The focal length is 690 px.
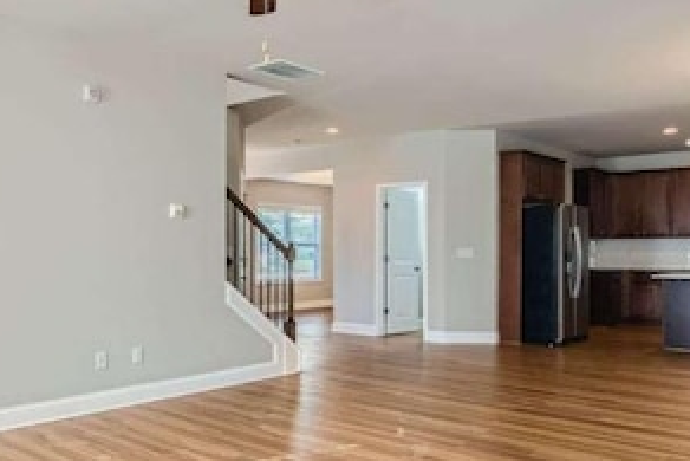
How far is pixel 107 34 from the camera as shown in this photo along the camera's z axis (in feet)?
16.4

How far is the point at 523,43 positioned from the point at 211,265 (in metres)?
3.07

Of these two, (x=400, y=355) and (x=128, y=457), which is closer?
(x=128, y=457)

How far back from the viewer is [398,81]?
6490mm

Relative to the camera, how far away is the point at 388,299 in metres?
9.64

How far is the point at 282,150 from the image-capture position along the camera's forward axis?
10.8m

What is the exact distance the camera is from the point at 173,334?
5.59 metres

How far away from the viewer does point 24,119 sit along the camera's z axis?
4.68 m

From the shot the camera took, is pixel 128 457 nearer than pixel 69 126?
Yes

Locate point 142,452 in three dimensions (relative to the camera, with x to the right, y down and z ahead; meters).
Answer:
(-1.21, 1.33, 4.04)

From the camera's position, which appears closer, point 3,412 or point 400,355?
point 3,412

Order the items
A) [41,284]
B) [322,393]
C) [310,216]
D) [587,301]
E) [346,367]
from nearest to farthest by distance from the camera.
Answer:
[41,284] < [322,393] < [346,367] < [587,301] < [310,216]

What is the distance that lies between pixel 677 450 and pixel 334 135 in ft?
20.8

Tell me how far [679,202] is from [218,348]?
26.3 ft

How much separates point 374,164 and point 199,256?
429cm

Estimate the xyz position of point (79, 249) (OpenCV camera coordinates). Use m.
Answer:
(-1.93, 0.14, 4.95)

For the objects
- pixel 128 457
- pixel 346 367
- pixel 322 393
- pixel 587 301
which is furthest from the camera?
pixel 587 301

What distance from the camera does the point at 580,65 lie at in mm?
5950

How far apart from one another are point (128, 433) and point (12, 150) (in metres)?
2.05

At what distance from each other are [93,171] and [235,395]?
209cm

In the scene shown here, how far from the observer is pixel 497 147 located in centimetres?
916

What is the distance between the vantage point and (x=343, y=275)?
32.2 ft

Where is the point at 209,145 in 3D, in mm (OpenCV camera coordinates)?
(-1168, -716, 5906)
